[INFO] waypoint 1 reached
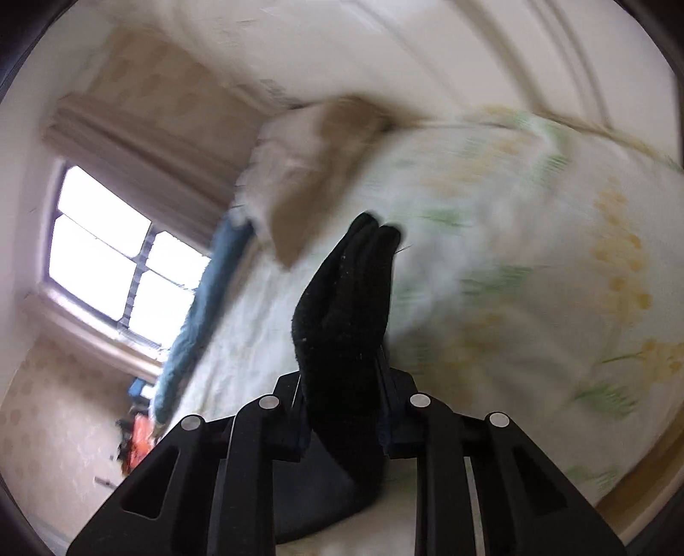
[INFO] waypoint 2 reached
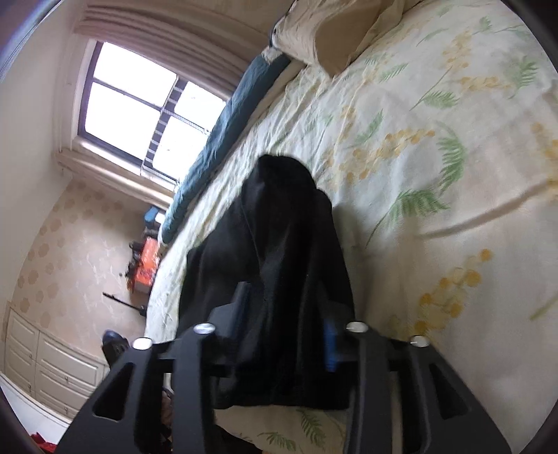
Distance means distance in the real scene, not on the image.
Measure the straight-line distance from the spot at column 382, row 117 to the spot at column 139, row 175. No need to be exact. 98 inches.
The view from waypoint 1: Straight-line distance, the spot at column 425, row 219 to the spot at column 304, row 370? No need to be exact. 7 inches.
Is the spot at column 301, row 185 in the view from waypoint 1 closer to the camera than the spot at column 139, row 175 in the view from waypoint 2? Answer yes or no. Yes.
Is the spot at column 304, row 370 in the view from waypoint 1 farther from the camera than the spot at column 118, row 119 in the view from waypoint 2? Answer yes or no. No.
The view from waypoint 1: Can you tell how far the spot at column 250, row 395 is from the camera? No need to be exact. 15 inches.
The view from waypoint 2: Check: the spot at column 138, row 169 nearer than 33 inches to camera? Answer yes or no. No.
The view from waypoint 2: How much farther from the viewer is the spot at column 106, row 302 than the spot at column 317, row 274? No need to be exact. 61 inches.
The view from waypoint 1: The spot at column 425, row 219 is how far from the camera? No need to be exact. 9 inches.
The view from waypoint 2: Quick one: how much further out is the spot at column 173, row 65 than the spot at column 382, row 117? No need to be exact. 33 inches.
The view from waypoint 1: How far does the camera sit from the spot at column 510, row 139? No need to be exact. 7 inches.
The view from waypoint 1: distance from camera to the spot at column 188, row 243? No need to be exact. 54 inches.
